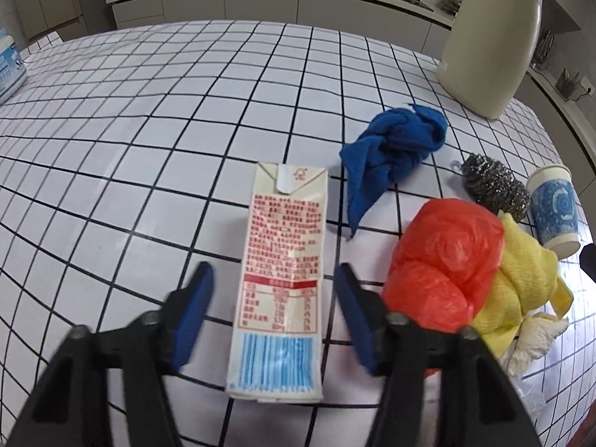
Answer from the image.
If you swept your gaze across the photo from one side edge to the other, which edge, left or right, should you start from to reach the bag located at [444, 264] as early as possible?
Right.
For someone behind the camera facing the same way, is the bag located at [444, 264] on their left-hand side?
No.
